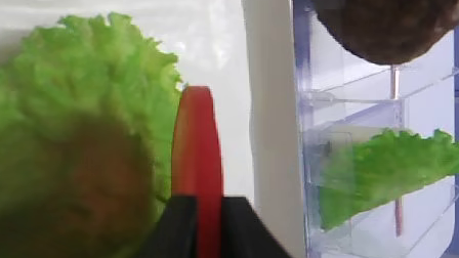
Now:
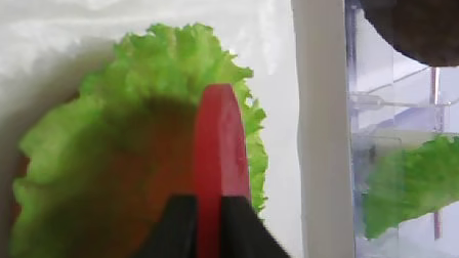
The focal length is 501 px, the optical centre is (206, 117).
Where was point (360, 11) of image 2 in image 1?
[313, 13]
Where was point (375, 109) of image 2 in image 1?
[328, 105]
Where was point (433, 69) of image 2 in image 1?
[392, 70]
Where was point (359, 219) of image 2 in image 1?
[314, 211]
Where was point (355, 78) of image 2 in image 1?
[310, 76]
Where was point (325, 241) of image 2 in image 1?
[276, 230]
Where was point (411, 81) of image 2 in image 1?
[374, 81]
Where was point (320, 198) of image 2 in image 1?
[271, 188]
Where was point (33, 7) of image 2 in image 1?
out of view
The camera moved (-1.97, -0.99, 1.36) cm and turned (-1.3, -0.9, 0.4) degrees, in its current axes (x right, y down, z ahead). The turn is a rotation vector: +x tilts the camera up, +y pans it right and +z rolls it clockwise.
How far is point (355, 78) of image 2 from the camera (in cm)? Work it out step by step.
Match in image 1: (310, 76)
Lens distortion: small
With the camera's turn undone = (310, 76) rotated by (1.3, 0.9, -0.4) degrees = (318, 64)
Disparity in x = 318 - 355 = -37 px
Pixels from centre = 318 - 206 = 112 px
Depth = (focal length * move right - pixels from centre * move ahead) / disparity = (501 * (-1.97) - 112 * 1.36) / (-37) = (-986.97 - 152.32) / (-37) = -1139.29 / (-37) = 30.8 cm
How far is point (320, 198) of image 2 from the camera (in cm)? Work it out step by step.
Match in image 1: (271, 188)
Lens distortion: small
With the camera's turn undone = (271, 188) rotated by (1.3, 0.9, -0.4) degrees = (279, 176)
Disparity in x = 279 - 320 = -41 px
Pixels from centre = 279 - 206 = 73 px
Depth = (focal length * move right - pixels from centre * move ahead) / disparity = (501 * (-1.97) - 73 * 1.36) / (-41) = (-986.97 - 99.28) / (-41) = -1086.25 / (-41) = 26.5 cm
